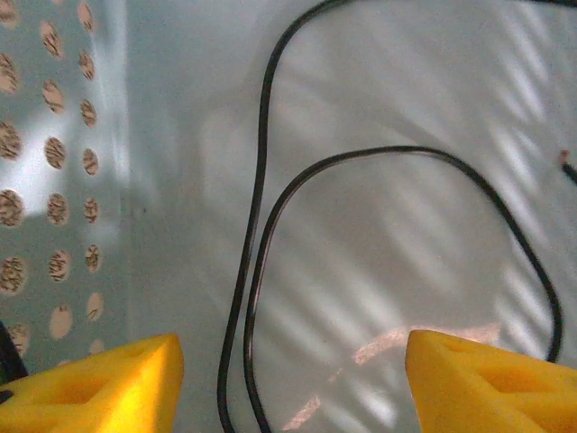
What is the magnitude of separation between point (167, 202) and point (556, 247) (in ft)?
0.497

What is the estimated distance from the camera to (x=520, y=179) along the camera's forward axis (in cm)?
13.7

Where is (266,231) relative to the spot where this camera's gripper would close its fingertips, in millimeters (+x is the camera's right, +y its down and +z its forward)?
(-10, -30, 37)

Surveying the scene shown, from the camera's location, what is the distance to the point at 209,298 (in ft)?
0.427

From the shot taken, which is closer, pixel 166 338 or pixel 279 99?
pixel 166 338

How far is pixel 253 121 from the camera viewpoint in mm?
130

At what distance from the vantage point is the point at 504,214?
0.445 ft

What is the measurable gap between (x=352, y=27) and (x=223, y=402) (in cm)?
14.9

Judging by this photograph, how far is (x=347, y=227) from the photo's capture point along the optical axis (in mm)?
133

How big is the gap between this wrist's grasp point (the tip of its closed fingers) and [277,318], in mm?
38

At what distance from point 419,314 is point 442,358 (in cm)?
6.3

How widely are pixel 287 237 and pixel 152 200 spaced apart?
51mm

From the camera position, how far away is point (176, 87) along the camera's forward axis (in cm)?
12.9

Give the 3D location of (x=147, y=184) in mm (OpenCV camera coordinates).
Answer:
(-53, -12, 129)

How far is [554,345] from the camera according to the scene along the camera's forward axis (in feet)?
0.449

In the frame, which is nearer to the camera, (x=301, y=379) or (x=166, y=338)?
(x=166, y=338)

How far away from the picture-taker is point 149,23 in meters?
0.129

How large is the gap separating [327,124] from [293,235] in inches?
1.74

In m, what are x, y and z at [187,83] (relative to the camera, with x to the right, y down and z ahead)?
(-0.038, -0.049, 0.129)

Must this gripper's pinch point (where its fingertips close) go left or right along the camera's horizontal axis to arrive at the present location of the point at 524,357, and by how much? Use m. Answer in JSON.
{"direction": "right", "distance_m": 0.047}

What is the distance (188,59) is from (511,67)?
0.409 ft

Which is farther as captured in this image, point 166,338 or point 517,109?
point 517,109

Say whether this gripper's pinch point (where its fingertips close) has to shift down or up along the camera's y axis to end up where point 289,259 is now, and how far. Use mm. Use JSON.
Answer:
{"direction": "up", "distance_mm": 20}

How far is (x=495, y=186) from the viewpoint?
13.7 cm

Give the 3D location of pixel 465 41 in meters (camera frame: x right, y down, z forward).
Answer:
(0.068, -0.068, 0.136)
